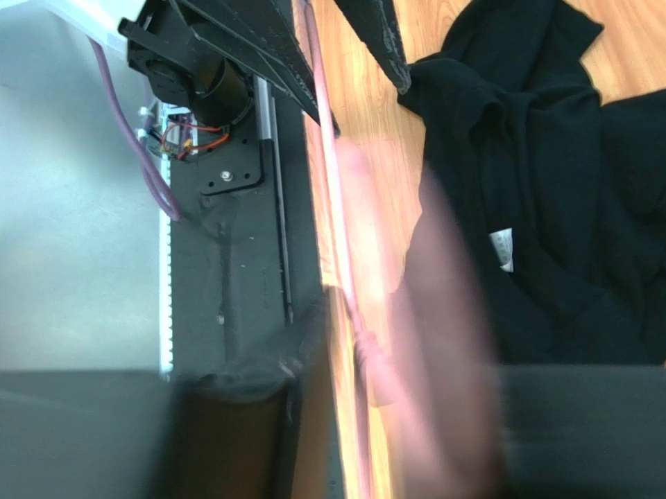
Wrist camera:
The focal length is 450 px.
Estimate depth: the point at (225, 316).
43.8cm

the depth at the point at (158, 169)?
50.4cm

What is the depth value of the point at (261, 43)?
17.1cm

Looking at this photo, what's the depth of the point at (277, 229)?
45.2cm

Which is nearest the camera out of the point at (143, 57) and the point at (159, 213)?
the point at (143, 57)

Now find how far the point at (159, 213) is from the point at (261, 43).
35.7cm

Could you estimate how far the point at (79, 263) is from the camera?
50.3cm

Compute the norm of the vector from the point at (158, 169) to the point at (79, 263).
13.4cm

